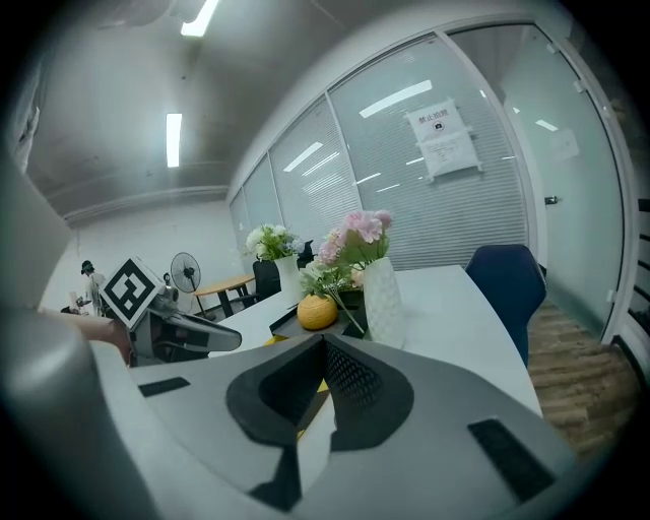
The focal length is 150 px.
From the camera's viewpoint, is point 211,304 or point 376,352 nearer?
point 376,352

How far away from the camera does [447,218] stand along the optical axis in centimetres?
78.6

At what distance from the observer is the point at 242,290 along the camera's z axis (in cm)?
222.4

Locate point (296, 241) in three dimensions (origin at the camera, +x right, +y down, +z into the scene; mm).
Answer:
(-88, -56, 468)

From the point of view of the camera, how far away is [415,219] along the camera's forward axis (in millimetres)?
921

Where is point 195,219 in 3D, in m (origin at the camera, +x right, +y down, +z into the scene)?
(-3.065, -0.936, 2.957)

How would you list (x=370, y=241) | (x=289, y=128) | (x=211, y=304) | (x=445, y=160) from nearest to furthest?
(x=370, y=241)
(x=445, y=160)
(x=289, y=128)
(x=211, y=304)

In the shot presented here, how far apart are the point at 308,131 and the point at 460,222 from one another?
158.5 centimetres

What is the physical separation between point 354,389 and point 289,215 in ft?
6.189

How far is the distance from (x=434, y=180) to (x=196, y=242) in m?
4.261

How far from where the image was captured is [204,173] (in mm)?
2862

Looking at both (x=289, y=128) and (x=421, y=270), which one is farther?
(x=289, y=128)

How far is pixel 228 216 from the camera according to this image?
3.471m

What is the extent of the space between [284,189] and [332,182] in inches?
29.76

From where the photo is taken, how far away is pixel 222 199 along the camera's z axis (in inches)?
134.00

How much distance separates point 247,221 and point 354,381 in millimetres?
3209

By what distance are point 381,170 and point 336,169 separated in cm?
40.9

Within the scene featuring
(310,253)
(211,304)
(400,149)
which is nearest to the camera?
(400,149)

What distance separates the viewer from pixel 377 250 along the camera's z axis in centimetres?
27.2

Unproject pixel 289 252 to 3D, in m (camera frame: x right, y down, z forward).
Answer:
(-0.106, -0.021, 0.466)

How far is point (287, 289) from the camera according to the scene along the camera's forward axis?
19.33 inches

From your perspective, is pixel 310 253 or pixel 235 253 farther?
pixel 235 253

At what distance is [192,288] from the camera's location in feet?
8.099
